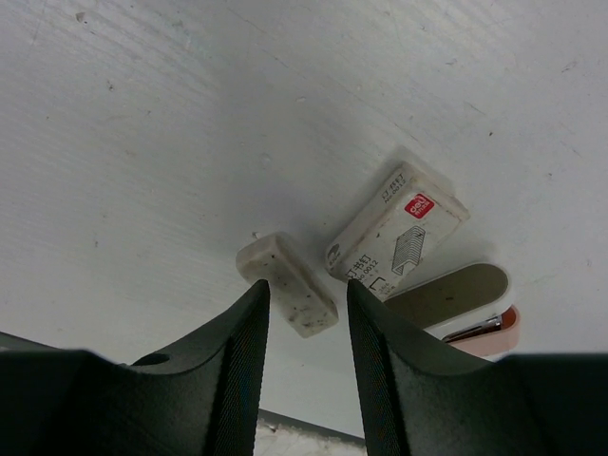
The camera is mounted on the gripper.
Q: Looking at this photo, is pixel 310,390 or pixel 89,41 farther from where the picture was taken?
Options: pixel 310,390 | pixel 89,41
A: pixel 310,390
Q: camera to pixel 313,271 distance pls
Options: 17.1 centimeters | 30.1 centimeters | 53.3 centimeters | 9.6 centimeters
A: 17.1 centimeters
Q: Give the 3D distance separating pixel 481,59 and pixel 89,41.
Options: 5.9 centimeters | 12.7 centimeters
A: 12.7 centimeters
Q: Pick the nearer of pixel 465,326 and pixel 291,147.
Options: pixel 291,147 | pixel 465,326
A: pixel 291,147
